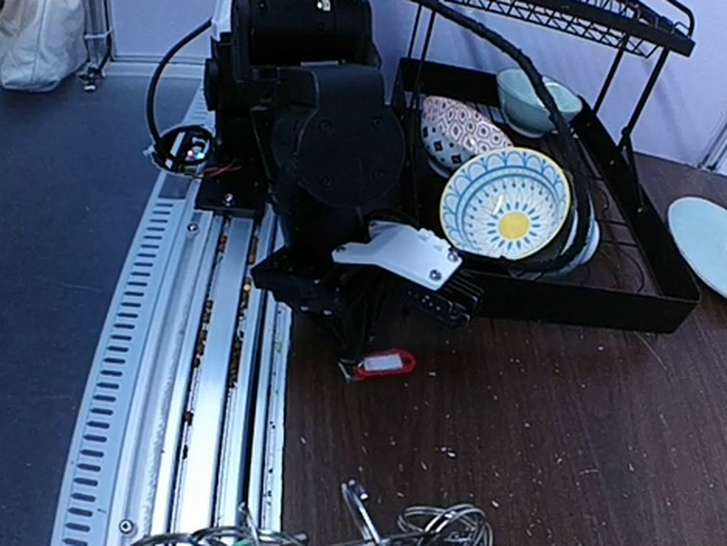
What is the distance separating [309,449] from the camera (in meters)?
0.361

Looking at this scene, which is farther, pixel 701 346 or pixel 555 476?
pixel 701 346

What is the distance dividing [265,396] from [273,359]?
33mm

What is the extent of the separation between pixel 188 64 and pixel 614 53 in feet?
2.015

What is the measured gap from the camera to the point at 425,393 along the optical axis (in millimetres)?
405

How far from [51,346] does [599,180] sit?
0.638 m

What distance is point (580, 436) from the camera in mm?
396

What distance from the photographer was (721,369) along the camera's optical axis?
0.464 m

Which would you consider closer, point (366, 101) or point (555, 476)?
point (366, 101)

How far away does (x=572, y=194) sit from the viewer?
429mm

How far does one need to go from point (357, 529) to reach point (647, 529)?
23.4 cm

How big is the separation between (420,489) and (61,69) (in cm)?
64.5

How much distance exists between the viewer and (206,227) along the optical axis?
48.1 cm

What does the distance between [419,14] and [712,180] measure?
537mm

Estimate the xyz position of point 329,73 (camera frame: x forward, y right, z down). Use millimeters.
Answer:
(236, -17, -94)

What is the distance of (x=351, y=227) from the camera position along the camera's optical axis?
341 millimetres

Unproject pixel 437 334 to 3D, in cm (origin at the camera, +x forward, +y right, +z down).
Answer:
(44.5, 6.4, 5.2)

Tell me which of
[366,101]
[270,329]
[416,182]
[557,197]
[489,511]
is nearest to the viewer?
[366,101]

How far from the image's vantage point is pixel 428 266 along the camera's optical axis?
1.056 feet

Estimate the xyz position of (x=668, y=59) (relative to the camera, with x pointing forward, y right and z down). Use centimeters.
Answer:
(66.8, 46.4, -33.1)

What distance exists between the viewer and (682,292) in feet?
1.498

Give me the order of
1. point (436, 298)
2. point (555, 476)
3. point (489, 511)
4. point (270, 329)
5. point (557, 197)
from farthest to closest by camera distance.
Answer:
point (557, 197) > point (270, 329) > point (555, 476) > point (489, 511) > point (436, 298)
